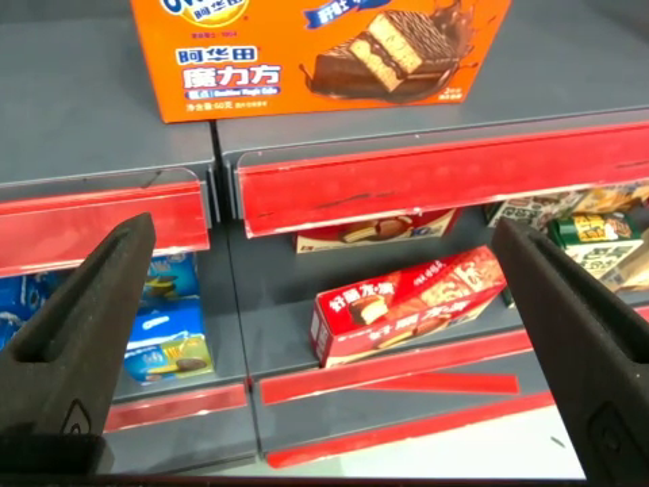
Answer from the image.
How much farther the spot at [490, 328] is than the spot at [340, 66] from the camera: 415 millimeters.
